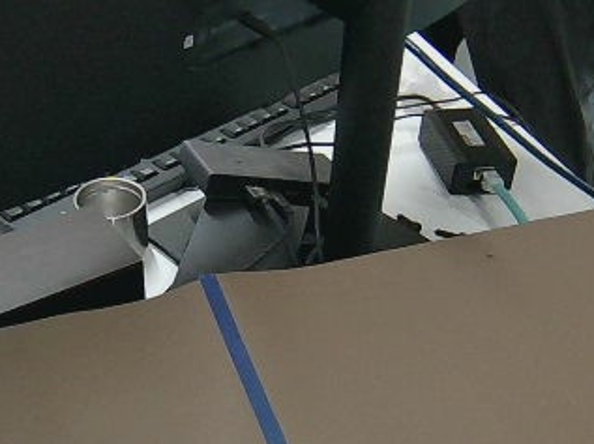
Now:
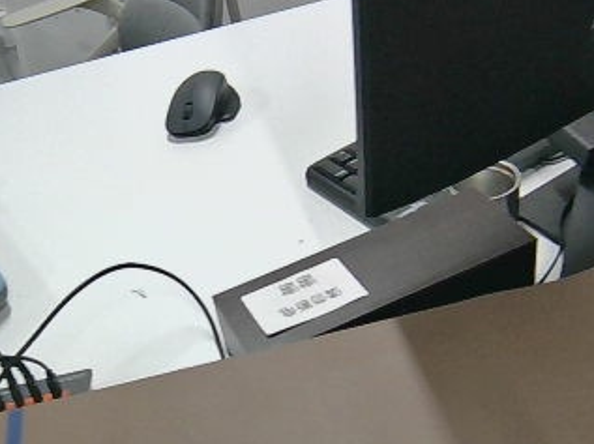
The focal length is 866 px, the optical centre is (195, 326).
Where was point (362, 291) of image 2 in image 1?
out of view
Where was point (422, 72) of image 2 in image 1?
out of view
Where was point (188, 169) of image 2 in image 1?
out of view
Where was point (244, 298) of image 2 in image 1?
out of view
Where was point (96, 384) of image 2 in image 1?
out of view
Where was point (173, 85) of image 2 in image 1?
out of view
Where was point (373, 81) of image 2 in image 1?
out of view
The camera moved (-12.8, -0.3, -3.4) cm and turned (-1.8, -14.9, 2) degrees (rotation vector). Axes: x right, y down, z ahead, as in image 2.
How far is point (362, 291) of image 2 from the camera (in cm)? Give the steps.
In image 1: out of view, so can't triangulate
Depth by eye ≈ 62.0 cm
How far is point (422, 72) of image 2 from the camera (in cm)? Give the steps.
In image 1: out of view, so can't triangulate
Depth by eye ≈ 50.5 cm
